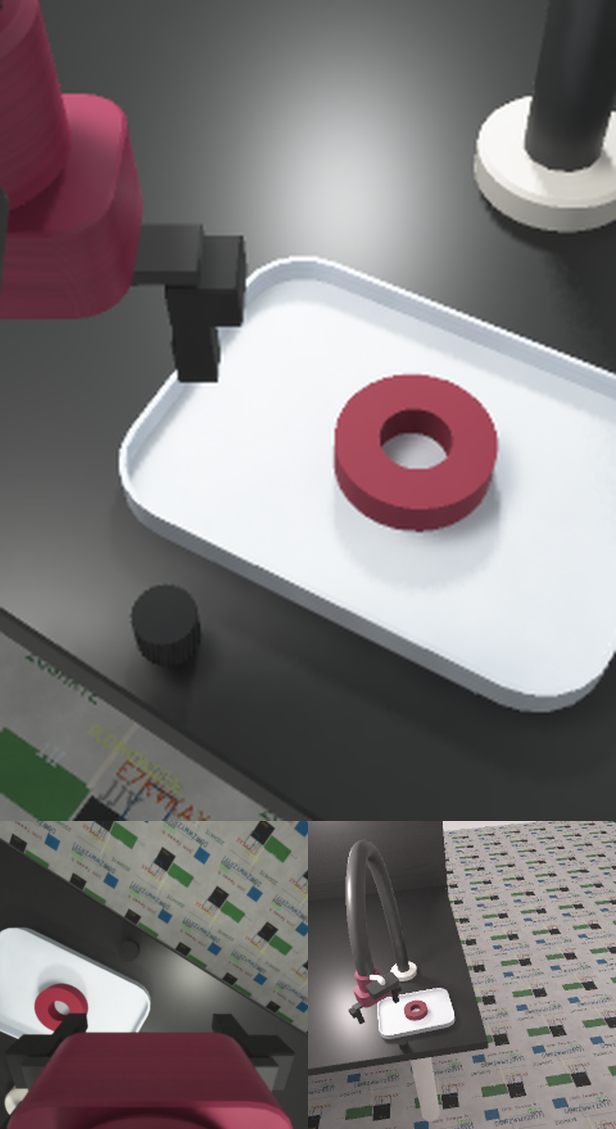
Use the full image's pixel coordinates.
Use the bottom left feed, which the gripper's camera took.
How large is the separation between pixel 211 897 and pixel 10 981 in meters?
1.067

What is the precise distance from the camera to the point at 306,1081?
1.064 feet

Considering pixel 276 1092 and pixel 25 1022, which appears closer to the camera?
pixel 25 1022

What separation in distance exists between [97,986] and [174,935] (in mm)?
934

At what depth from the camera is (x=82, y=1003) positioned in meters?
0.271

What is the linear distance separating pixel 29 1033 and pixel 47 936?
0.162 metres

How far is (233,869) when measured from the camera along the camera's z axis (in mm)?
1056

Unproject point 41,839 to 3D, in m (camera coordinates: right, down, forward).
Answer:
(-0.599, -0.715, 1.028)

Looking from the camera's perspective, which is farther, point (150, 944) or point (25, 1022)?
point (25, 1022)

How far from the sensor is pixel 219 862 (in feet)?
3.436

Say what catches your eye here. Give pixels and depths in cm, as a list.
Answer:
- tray (48, 967): 27.3 cm

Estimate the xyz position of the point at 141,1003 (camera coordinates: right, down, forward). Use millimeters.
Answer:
(-20, 43, 286)

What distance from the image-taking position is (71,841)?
1029 mm

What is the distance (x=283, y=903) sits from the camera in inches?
43.29

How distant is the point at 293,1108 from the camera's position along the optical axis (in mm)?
341

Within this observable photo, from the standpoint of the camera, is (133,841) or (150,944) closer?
(150,944)

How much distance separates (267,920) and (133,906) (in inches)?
30.10

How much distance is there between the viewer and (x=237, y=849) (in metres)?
1.030
